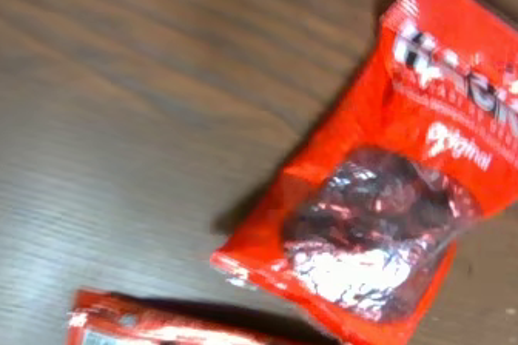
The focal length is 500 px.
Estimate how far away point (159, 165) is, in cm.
23.5
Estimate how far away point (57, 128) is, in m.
0.227
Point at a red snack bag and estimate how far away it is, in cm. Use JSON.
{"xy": [464, 114], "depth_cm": 21.0}
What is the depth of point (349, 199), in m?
0.224
